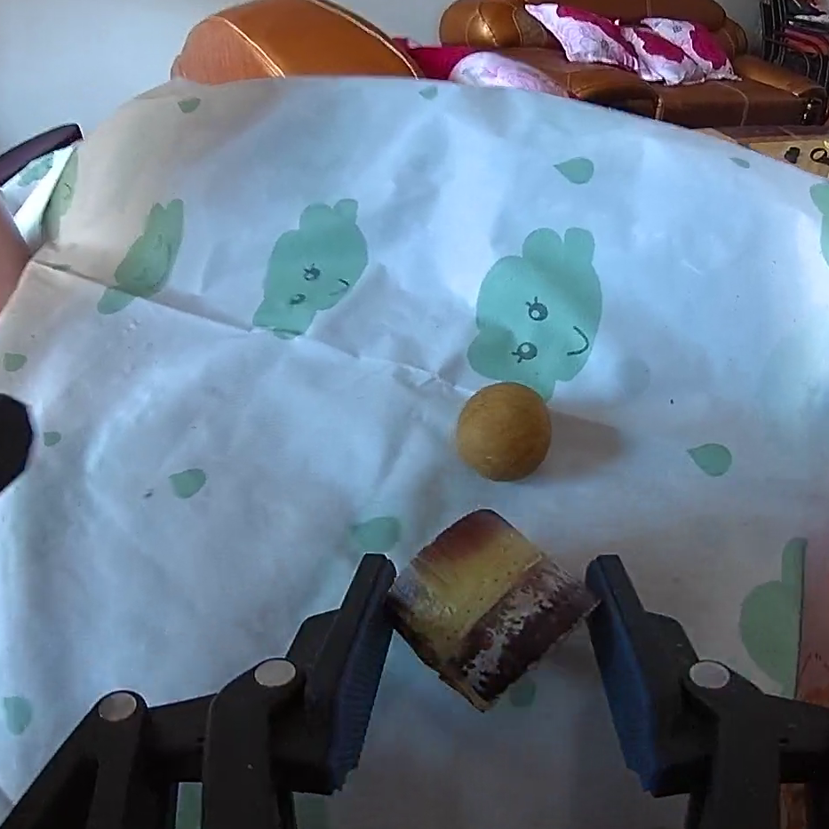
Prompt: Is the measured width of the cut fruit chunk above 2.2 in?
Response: Nope.

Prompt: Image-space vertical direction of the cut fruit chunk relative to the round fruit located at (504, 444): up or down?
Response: Down.

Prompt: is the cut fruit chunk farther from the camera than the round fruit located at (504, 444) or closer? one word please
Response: Closer.

